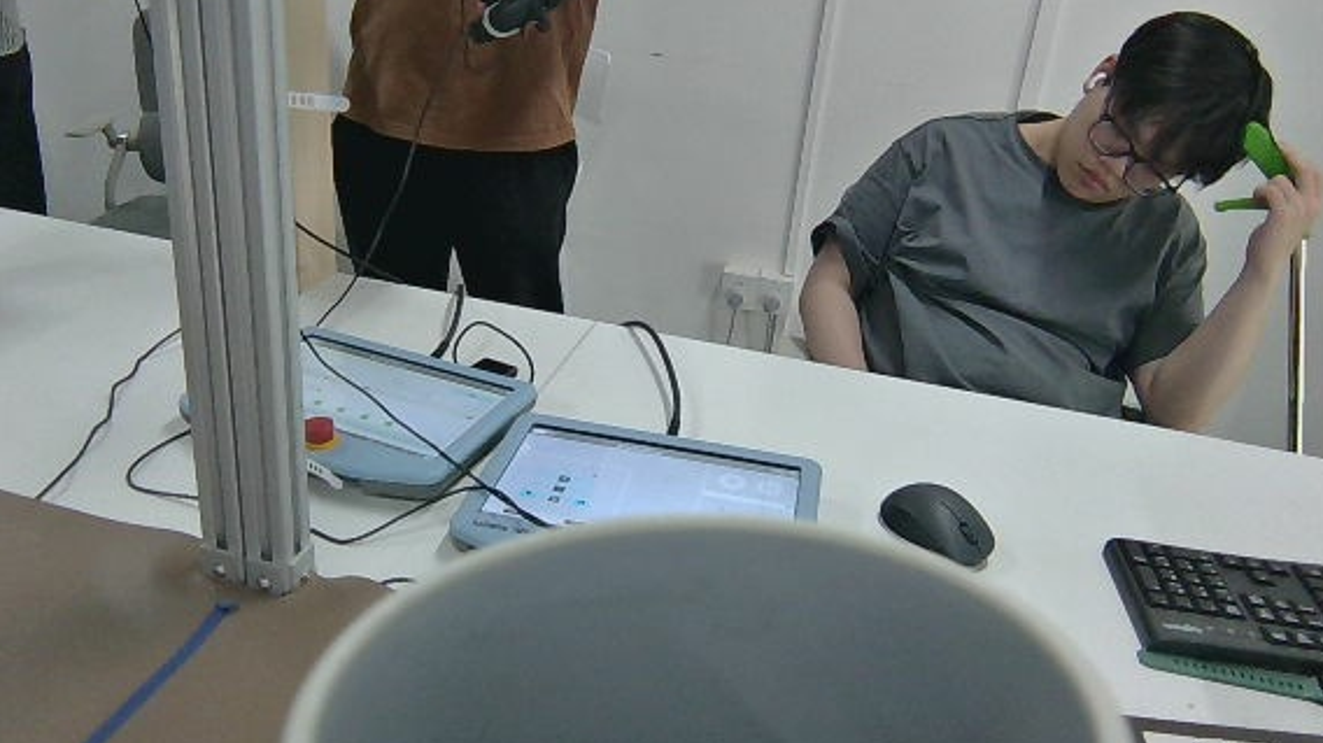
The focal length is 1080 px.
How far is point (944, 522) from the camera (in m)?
0.944
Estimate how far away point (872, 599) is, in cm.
14.1
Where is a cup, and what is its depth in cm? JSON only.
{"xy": [653, 709], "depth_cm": 15.5}
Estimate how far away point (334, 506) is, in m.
0.955
